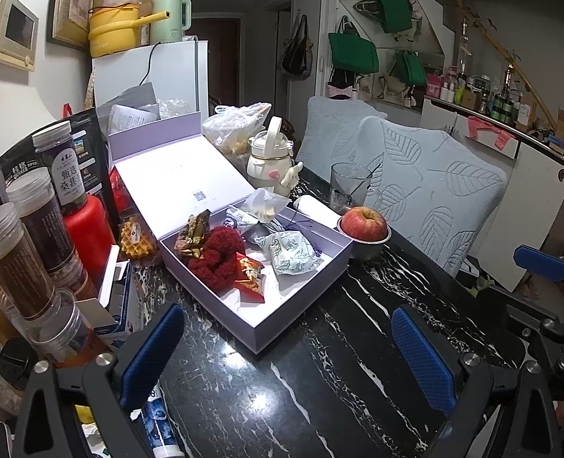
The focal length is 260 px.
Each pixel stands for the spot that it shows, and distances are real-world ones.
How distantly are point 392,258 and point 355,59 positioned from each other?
187.2 centimetres

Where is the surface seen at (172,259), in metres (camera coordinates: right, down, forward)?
(-0.166, 0.047, 0.363)

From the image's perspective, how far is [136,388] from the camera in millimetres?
63

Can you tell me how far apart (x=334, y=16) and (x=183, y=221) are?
2138mm

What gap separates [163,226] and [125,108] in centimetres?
38.3

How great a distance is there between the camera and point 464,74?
131.6 centimetres

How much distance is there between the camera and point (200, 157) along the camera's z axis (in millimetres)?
513

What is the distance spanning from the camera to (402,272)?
1.375 feet

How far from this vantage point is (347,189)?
492 millimetres

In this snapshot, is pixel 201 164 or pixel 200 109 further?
pixel 200 109

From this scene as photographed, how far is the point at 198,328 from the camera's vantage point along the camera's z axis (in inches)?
12.51

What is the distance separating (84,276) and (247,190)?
34.4 cm

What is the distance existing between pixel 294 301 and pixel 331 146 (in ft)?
2.727

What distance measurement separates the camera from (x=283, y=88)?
9.266 ft

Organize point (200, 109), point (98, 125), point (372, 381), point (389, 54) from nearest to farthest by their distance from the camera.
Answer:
point (372, 381), point (98, 125), point (200, 109), point (389, 54)

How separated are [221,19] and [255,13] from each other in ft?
1.737

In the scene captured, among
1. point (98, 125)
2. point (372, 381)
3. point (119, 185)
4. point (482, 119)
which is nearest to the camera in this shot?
point (372, 381)

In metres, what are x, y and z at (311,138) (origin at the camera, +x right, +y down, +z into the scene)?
(0.133, -0.404, 1.095)

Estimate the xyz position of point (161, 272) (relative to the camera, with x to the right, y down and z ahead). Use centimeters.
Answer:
(-20.5, 7.3, 40.0)

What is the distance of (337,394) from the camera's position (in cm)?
24.8

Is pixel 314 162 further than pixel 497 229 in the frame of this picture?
No

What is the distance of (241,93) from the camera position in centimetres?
356.7

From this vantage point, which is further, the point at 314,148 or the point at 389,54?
the point at 389,54
